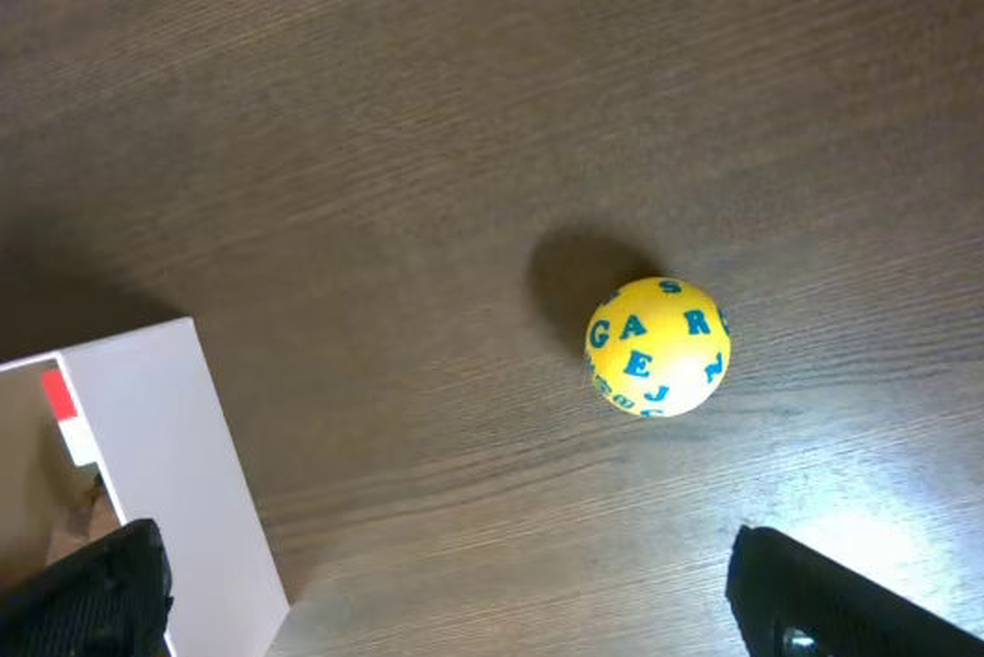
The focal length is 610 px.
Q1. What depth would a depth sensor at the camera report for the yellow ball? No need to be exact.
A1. 26 centimeters

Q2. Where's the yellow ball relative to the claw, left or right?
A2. Right

